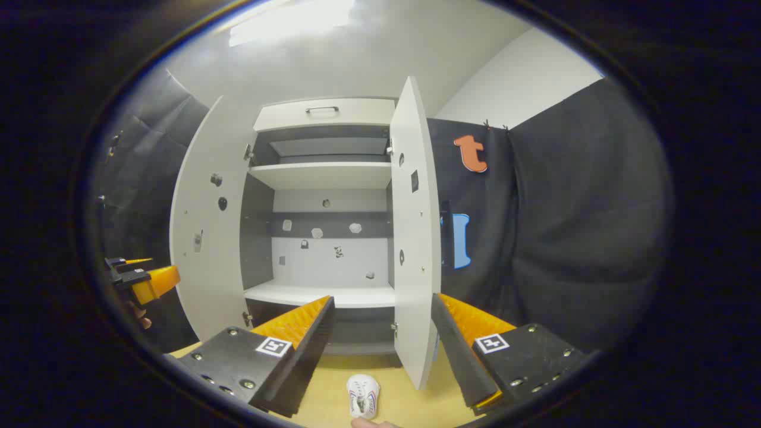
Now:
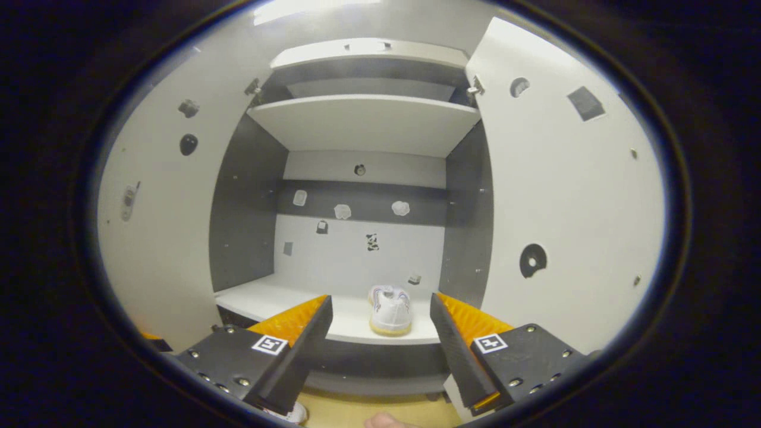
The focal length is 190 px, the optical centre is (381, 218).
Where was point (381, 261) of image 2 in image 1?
[345, 264]
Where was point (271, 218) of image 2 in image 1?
[268, 240]
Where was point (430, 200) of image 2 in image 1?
[375, 221]
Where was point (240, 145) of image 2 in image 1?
[247, 196]
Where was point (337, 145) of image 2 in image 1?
[309, 187]
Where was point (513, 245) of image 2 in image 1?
[399, 249]
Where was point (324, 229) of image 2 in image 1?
[306, 245]
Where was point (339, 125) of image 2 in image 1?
[308, 177]
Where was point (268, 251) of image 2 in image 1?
[269, 263]
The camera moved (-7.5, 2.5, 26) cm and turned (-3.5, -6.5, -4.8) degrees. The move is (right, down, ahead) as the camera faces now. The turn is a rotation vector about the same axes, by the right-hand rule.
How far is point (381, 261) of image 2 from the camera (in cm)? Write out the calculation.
Same point in image 1: (345, 264)
Lens distortion: too large to triangulate
Depth ≈ 52.0 cm
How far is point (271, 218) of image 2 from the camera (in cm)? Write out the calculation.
Same point in image 1: (268, 240)
Lens distortion: too large to triangulate
Depth ≈ 49.2 cm
